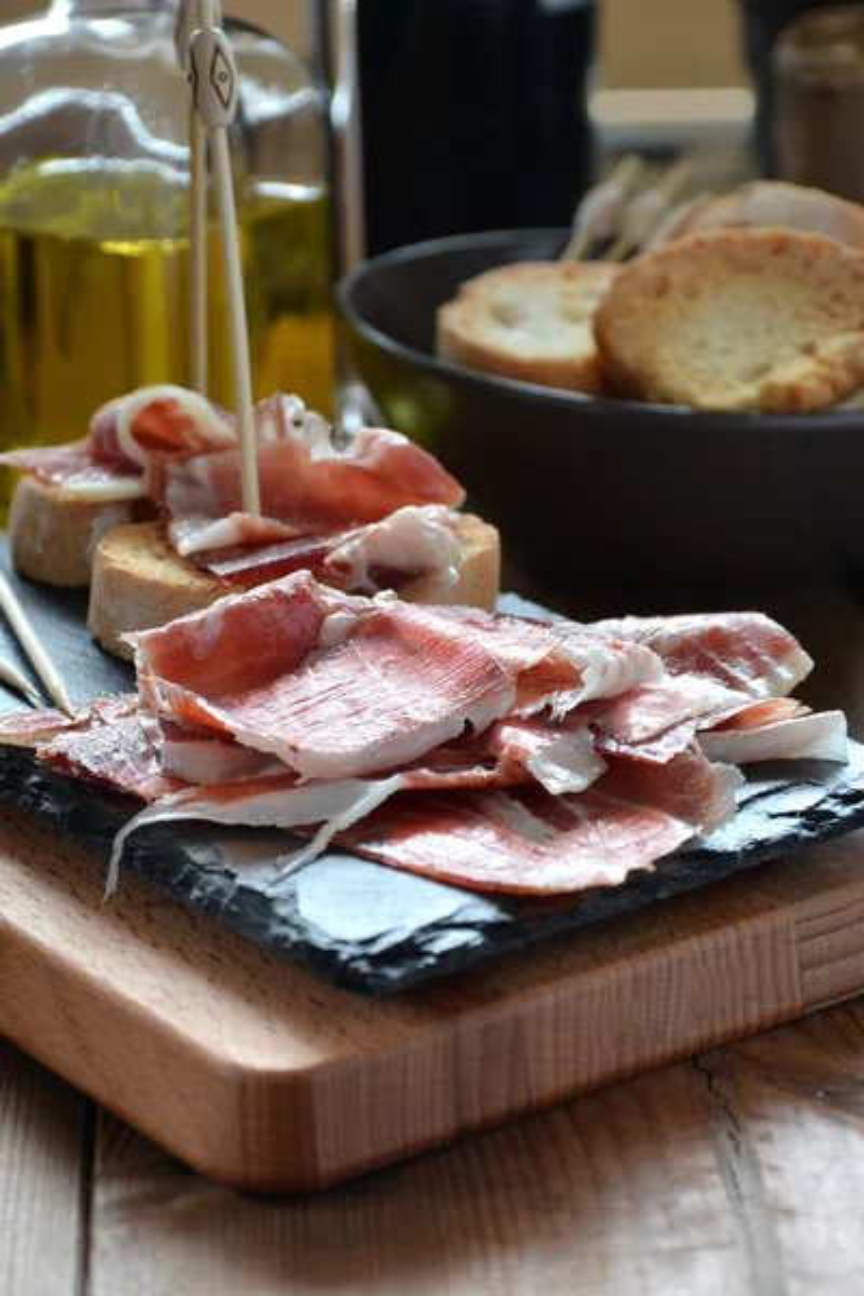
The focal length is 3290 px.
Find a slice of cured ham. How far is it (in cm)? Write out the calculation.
Location: (368, 677)
Edge pixels: (139, 677), (657, 668)
Size in pixels = √((657 − 139)² + (677 − 668)²) = 518 px
Real size ≈ 7.7 cm
Depth = focal length × real size ÷ size in pixels = 3290 × 7.7 ÷ 518 = 48.9 cm
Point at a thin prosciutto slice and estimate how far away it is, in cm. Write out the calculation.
Location: (549, 828)
Edge pixels: (338, 841), (731, 806)
Size in pixels = √((731 − 338)² + (841 − 806)²) = 395 px
Real size ≈ 5.5 cm
Depth = focal length × real size ÷ size in pixels = 3290 × 5.5 ÷ 395 = 45.8 cm
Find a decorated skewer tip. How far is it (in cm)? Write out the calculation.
Location: (212, 76)
Edge pixels: (206, 29), (219, 124)
Size in pixels = √((219 − 206)² + (124 − 29)²) = 96 px
Real size ≈ 1.6 cm
Depth = focal length × real size ÷ size in pixels = 3290 × 1.6 ÷ 96 = 54.8 cm
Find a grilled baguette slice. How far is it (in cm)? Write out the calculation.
Location: (186, 588)
Edge pixels: (91, 588), (497, 567)
Size in pixels = √((497 − 91)² + (588 − 567)²) = 407 px
Real size ≈ 6.8 cm
Depth = focal length × real size ÷ size in pixels = 3290 × 6.8 ÷ 407 = 55.0 cm
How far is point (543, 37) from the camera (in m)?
0.76
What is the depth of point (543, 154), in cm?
77.5
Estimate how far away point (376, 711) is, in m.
0.48
